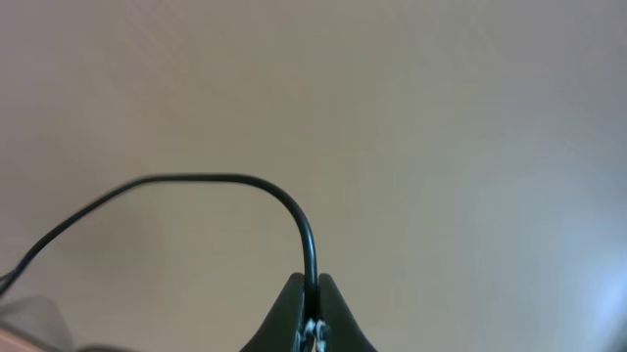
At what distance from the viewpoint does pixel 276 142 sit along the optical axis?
25.9 cm

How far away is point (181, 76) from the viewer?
216 millimetres

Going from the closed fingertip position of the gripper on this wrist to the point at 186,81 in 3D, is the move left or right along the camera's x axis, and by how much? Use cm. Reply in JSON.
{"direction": "left", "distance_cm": 8.7}

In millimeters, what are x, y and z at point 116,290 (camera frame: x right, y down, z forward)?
(-206, 119, 328)

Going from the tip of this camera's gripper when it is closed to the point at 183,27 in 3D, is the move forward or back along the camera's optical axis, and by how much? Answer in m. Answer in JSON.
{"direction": "forward", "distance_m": 0.104}

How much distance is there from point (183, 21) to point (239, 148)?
0.096 metres

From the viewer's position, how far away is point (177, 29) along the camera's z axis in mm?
200

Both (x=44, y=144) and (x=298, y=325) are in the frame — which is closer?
(x=298, y=325)

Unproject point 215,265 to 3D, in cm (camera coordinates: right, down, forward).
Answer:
(-10.1, 9.1, 32.5)

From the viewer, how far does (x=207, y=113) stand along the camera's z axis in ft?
0.764

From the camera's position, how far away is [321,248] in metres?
0.334

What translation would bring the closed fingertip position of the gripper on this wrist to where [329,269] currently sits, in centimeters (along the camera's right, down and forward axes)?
(1.8, 6.9, 25.6)

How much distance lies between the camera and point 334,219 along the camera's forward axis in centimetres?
31.4

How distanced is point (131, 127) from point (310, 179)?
0.145 meters

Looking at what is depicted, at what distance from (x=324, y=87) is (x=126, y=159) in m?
0.162

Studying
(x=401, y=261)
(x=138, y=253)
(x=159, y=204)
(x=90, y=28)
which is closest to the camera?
(x=90, y=28)

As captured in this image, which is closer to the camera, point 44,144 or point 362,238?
point 44,144

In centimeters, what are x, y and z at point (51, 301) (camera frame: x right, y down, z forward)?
(-27.2, 12.9, 32.5)

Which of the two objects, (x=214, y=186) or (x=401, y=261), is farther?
(x=401, y=261)

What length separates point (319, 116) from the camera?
0.253 m

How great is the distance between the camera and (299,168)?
0.276m

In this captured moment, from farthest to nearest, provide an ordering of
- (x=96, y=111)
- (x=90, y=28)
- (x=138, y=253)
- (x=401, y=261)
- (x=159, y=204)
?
(x=401, y=261)
(x=138, y=253)
(x=159, y=204)
(x=96, y=111)
(x=90, y=28)

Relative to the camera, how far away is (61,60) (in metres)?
0.199

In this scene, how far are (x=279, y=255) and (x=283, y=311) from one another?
26.6cm

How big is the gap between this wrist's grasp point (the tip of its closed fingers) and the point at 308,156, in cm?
18.3

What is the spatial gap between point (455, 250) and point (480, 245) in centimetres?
3.1

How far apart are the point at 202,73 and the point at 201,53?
14 mm
